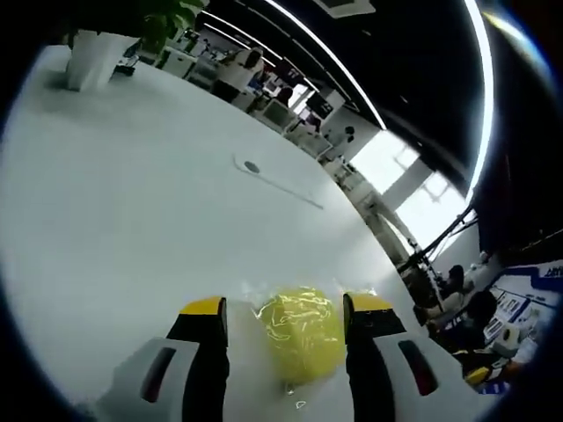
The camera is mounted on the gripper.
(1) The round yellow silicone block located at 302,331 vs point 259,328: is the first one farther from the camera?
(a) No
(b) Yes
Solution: a
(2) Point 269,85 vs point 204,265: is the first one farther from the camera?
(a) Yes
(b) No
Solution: a
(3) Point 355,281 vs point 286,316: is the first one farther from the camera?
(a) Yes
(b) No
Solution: a
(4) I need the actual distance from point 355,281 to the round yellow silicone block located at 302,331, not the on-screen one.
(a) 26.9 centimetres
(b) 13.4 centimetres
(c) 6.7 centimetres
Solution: a
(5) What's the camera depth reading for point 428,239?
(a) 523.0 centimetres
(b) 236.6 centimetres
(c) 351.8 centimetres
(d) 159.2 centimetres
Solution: c
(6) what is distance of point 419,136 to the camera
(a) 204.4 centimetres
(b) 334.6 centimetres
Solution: b
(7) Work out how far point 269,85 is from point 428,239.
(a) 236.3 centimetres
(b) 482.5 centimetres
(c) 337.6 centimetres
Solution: b
